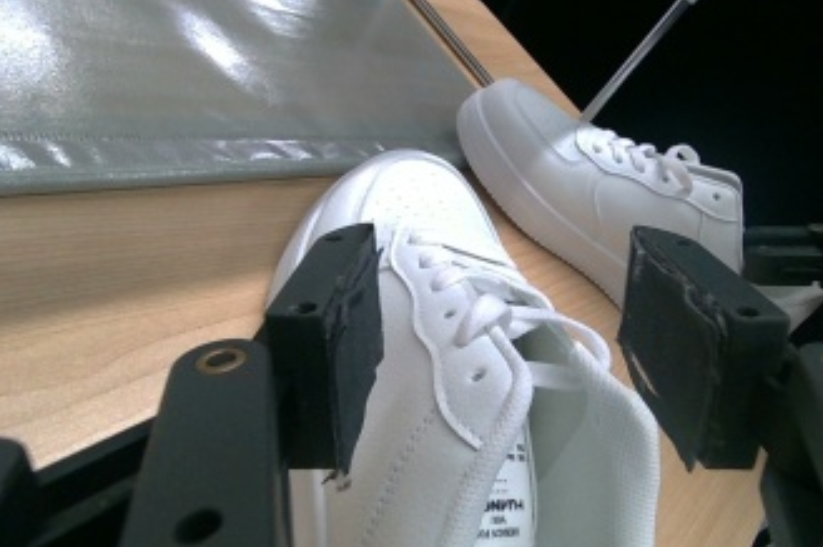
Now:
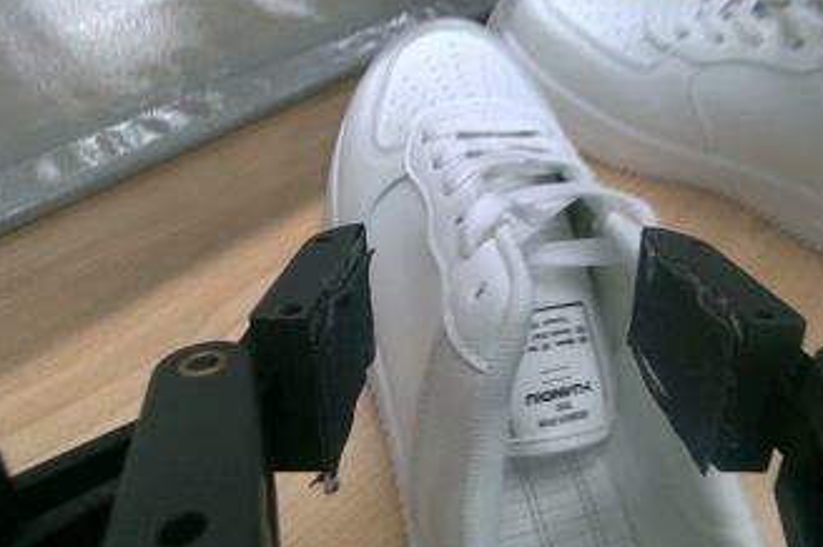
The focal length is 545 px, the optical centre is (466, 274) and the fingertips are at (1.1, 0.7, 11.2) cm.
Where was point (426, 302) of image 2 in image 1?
[408, 383]
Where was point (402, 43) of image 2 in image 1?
[391, 160]
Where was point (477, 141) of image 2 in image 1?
[459, 257]
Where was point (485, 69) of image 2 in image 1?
[459, 202]
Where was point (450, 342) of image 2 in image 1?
[441, 418]
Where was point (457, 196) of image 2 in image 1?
[446, 295]
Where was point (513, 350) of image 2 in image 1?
[512, 431]
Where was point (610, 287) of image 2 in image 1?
[554, 412]
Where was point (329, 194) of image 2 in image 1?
[282, 269]
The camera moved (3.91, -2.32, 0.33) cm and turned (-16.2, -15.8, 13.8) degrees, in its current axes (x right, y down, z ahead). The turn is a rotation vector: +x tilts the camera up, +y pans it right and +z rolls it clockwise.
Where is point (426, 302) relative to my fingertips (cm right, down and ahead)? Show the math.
Same point in image 1: (408, 383)
Lens distortion: small
Without the rotation = (408, 383) rotated by (16.2, 15.8, -13.8) degrees = (568, 221)
Parallax in x = 568 - 426 = 142 px
Pixels from centre = 568 - 466 = 102 px
Depth = (focal length * move right - pixels from centre * move ahead) / parallax = (545 * 3.91 - 102 * 0.33) / 142 = (2130.95 - 33.66) / 142 = 2097.29 / 142 = 14.8 cm
Right of the camera = (x - centre x) * depth / focal length = (426 - 466) * 14.8 / 545 = -1.1 cm
Down from the camera = (y - centre y) * depth / focal length = (302 - 274) * 14.8 / 545 = 0.8 cm
Offset = (right, down, depth) - fingertips = (-1.1, 0.8, 14.8) - (1.1, 0.7, 11.2) = (-2.2, 0.1, 3.6) cm
Between the fingers? no
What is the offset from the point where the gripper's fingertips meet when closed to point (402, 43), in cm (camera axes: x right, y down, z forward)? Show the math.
Same point in image 1: (391, 160)
Lens distortion: small
Without the rotation = (391, 160) rotated by (16.2, 15.8, -13.8) degrees = (494, -8)
Parallax in x = 494 - 402 = 92 px
Pixels from centre = 494 - 466 = 28 px
Depth = (focal length * move right - pixels from centre * move ahead) / parallax = (545 * 3.91 - 28 * 0.33) / 92 = (2130.95 - 9.24) / 92 = 2121.71 / 92 = 23.1 cm
Right of the camera = (x - centre x) * depth / focal length = (402 - 466) * 23.1 / 545 = -2.7 cm
Down from the camera = (y - centre y) * depth / focal length = (43 - 274) * 23.1 / 545 = -9.8 cm
Offset = (right, down, depth) - fingertips = (-2.7, -9.8, 23.1) - (1.1, 0.7, 11.2) = (-3.8, -10.5, 11.9) cm
Between the fingers? no
